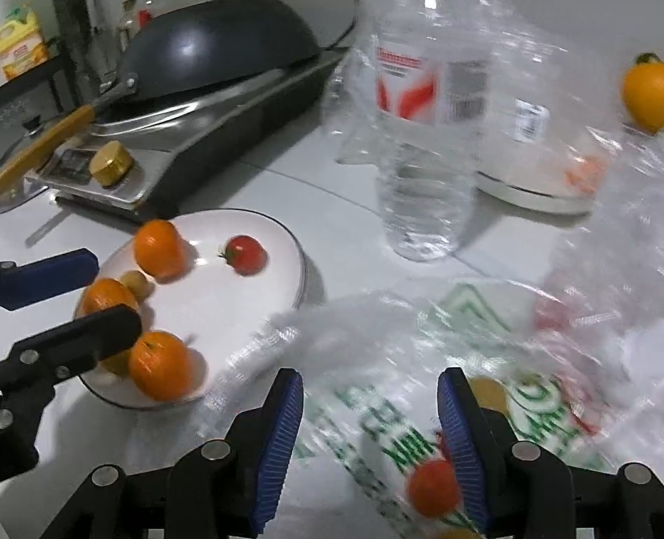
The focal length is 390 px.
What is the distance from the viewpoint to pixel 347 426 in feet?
0.645

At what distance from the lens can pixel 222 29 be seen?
0.385m

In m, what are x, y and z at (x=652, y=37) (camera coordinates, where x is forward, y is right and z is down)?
(0.296, 0.400, -0.307)

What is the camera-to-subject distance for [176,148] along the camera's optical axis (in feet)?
0.999

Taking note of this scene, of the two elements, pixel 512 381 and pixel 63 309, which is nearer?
pixel 512 381

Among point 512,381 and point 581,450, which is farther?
point 512,381

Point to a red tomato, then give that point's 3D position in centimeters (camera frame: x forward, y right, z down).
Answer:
(434, 486), at (14.6, 4.3, 9.5)

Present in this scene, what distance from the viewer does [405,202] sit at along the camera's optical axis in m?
0.254

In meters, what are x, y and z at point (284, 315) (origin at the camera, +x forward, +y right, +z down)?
(0.187, -0.023, 0.022)

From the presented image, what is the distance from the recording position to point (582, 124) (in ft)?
0.829

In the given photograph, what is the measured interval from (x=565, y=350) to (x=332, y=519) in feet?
0.467

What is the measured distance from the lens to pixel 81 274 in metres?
0.160

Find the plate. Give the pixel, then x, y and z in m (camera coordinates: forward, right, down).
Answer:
[275,280], at (0.267, -0.039, 0.008)

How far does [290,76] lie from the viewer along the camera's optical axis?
1.370 feet

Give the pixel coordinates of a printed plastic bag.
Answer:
(375, 430)

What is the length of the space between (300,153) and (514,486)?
42.0cm

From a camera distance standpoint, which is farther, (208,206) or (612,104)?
(208,206)

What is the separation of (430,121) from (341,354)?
5.46 inches

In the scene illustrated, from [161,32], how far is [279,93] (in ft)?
0.608

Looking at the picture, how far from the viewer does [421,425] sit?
0.191 meters
